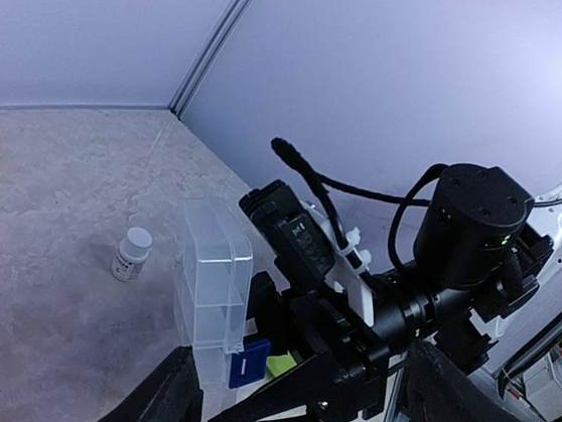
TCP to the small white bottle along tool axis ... 210 millimetres.
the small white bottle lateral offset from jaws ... Left: 175 millimetres.
